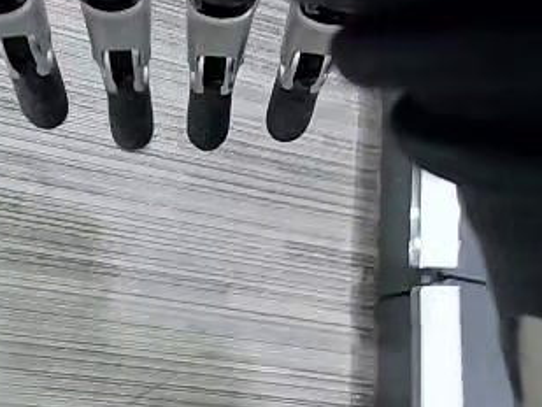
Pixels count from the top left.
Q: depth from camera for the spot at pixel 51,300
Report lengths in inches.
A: That's 19.3 in.
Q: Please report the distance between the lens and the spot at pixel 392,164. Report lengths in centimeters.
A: Depth: 64.7 cm.
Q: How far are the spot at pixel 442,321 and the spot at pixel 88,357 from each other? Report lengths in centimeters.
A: Best guess: 33.5 cm.
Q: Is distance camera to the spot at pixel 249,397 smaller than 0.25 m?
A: No.
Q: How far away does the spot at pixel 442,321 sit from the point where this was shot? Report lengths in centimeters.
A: It's about 53.8 cm away.
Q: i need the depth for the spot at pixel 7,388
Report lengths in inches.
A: 18.0 in or so.
